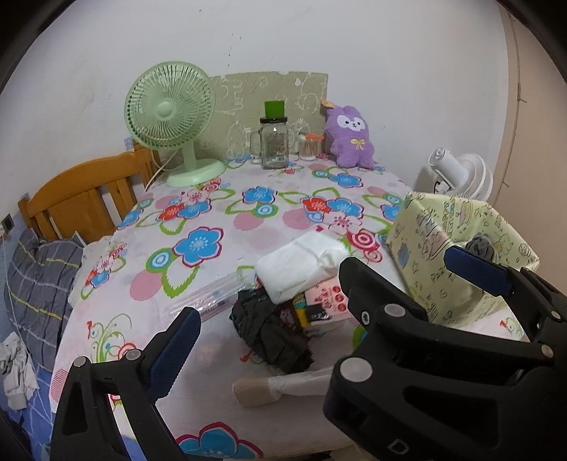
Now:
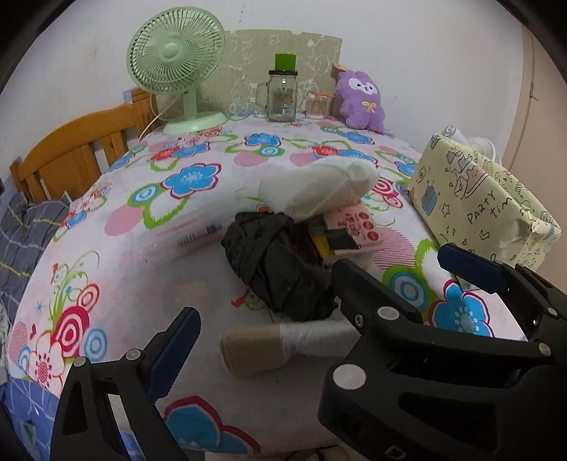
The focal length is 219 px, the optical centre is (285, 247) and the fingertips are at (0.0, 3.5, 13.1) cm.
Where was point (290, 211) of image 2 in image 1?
[278, 296]
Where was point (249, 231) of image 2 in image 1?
[249, 311]
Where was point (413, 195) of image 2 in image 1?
[391, 248]
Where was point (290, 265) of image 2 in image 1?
[277, 337]
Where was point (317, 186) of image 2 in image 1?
[297, 271]
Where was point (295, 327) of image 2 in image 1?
[278, 380]
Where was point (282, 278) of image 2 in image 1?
[273, 345]
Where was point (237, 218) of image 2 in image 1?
[240, 296]
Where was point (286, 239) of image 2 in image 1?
[275, 319]
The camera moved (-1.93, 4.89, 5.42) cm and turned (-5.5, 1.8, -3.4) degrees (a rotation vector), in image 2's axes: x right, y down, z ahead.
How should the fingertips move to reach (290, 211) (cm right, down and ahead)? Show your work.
In image 1: (278, 296)
Lens distortion: small
With the camera's turn undone = (278, 296) rotated by (5.5, -1.8, 3.4) degrees = (269, 274)
Shift in y = 274 - 211 = 63 px
Pixels from centre = 274 - 247 = 27 px
Depth = (focal length * move down - pixels from centre * move ahead) / shift = (219 * 4.89 - 27 * 5.42) / 63 = (1070.91 - 146.34) / 63 = 924.57 / 63 = 14.7 cm
Right of the camera = (x - centre x) * depth / focal length = (290 - 285) * 14.7 / 219 = 0.3 cm
Down from the camera = (y - centre y) * depth / focal length = (211 - 247) * 14.7 / 219 = -2.4 cm
Offset = (right, down, depth) - fingertips = (0.3, -2.4, 14.7) - (0.0, 3.5, 13.1) = (0.3, -5.9, 1.6) cm
Between the fingers? no
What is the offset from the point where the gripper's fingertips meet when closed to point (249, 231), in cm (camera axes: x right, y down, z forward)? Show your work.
In image 1: (249, 311)
Lens distortion: small
With the camera's turn undone = (249, 311) rotated by (5.5, -1.8, 3.4) degrees = (240, 287)
Shift in y = 287 - 231 = 56 px
Pixels from centre = 287 - 247 = 40 px
Depth = (focal length * move down - pixels from centre * move ahead) / shift = (219 * 4.89 - 40 * 5.42) / 56 = (1070.91 - 216.8) / 56 = 854.11 / 56 = 15.3 cm
Right of the camera = (x - centre x) * depth / focal length = (249 - 285) * 15.3 / 219 = -2.5 cm
Down from the camera = (y - centre y) * depth / focal length = (231 - 247) * 15.3 / 219 = -1.1 cm
Offset = (right, down, depth) - fingertips = (-2.5, -1.1, 15.3) - (0.0, 3.5, 13.1) = (-2.5, -4.6, 2.2) cm
Between the fingers? no
